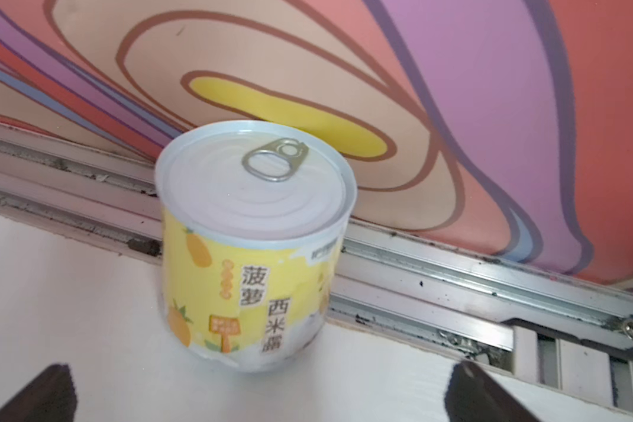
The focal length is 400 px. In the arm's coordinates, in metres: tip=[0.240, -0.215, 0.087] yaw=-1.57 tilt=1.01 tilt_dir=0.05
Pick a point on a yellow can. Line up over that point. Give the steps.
Yellow can: pixel (253, 247)
Spot straight below the gripper: (273, 394)
Error right in the image ≈ -0.002 m
Error up in the image ≈ 0.037 m
Image right, in the arm's axes = (cos(yaw), sin(yaw)) = (cos(-1.57), sin(-1.57)) = (0.001, -1.000)
Image up, in the arm's axes = (-sin(yaw), cos(yaw)) = (1.000, 0.001)
Move = error right × image right + error up × image up = -0.002 × (0.001, -1.000) + 0.037 × (1.000, 0.001) = (0.037, 0.002) m
Goal = tip + move = (0.240, -0.215) + (0.037, 0.002) = (0.277, -0.213) m
Length of the move = √(0.037² + 0.002²) = 0.037 m
Lined up before moving (within 0.02 m)? 0.037 ≥ 0.02, so no
